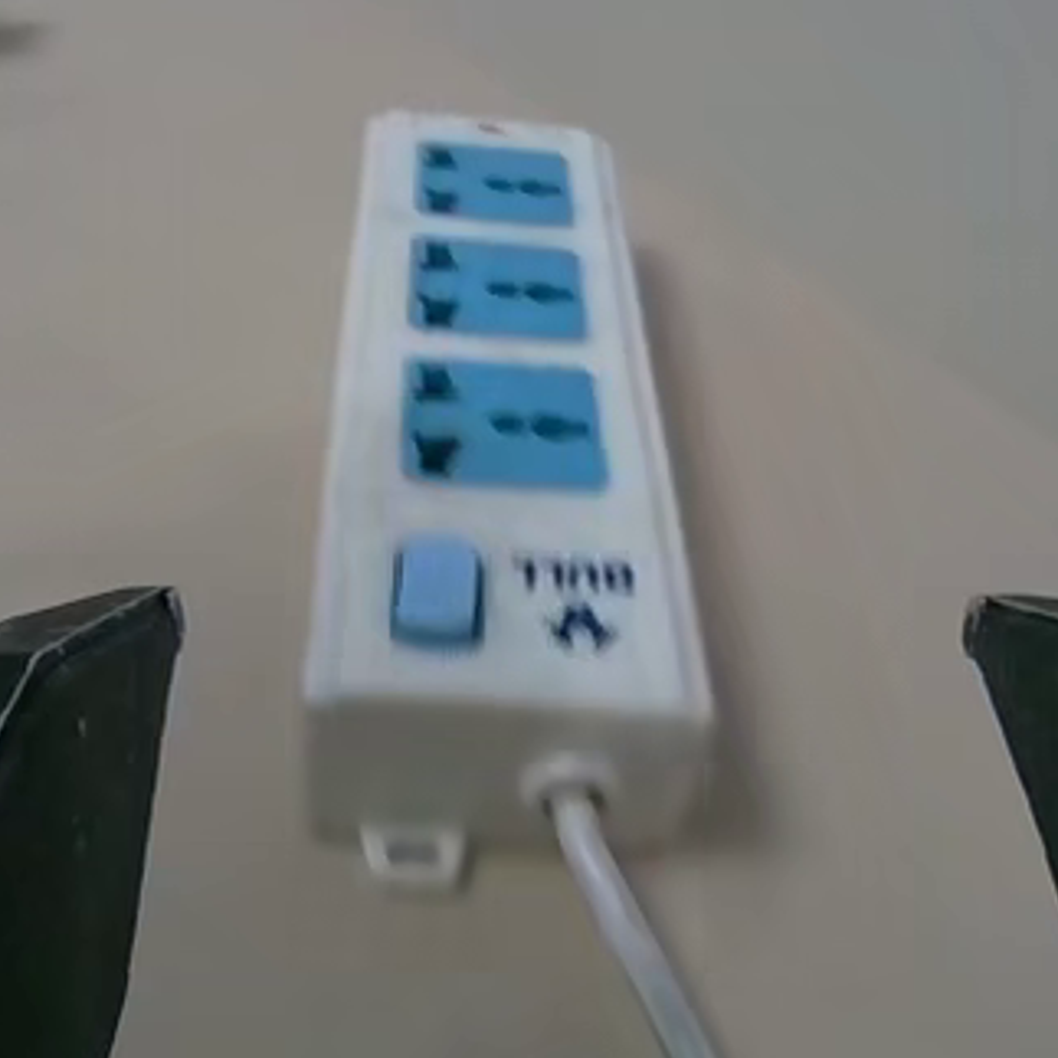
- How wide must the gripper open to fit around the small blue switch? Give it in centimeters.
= 1.2
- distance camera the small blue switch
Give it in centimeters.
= 17.4
